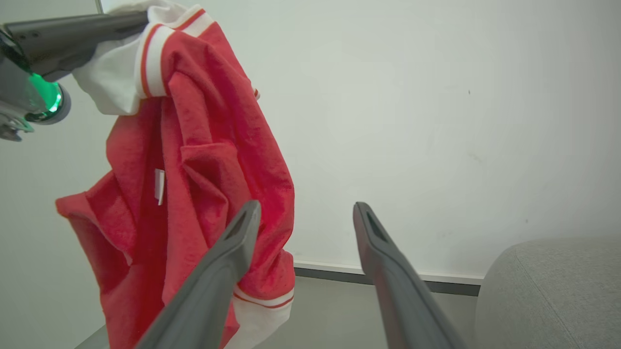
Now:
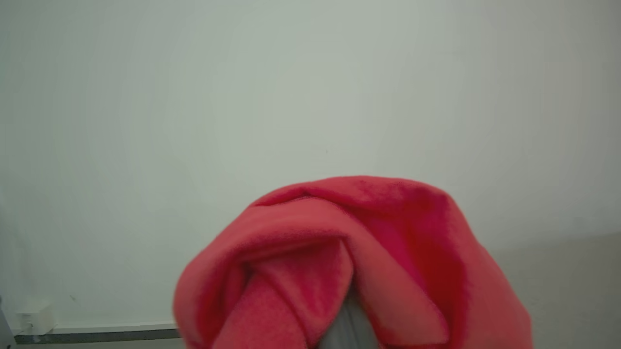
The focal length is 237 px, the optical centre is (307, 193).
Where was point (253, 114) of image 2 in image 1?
[388, 51]
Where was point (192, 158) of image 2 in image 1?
[319, 108]
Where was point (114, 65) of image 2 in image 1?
[248, 15]
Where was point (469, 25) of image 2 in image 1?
out of view
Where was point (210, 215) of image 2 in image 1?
[333, 167]
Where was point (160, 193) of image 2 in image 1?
[288, 144]
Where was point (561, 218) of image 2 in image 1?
out of view
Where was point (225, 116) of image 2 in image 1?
[355, 57]
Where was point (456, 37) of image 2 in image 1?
out of view
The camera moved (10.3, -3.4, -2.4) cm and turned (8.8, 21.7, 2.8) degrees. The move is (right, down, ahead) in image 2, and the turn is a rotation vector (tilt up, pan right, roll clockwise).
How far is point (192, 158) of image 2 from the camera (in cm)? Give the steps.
Match in image 1: (319, 108)
Lens distortion: small
With the camera's turn undone = (319, 108) rotated by (-8.8, -21.7, -2.8) degrees = (224, 146)
Shift in x = 224 - 192 = 32 px
Pixels from centre = 224 - 307 = -83 px
Depth = (focal length · move right - pixels from centre · move ahead) / shift = (237 · 10.3 - (-83) · (-2.4)) / 32 = (2441.1 - 199.2) / 32 = 2241.9 / 32 = 70.1 cm
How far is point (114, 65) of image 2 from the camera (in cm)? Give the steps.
Match in image 1: (248, 15)
Lens distortion: too large to triangulate
Depth ≈ 63.9 cm
